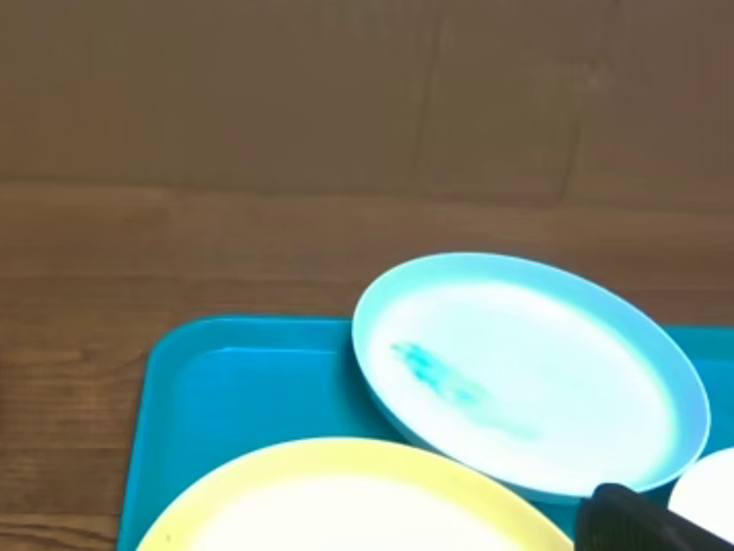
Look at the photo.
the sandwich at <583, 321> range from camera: Not in the image
point <640, 161> distance to camera: 66.8 cm
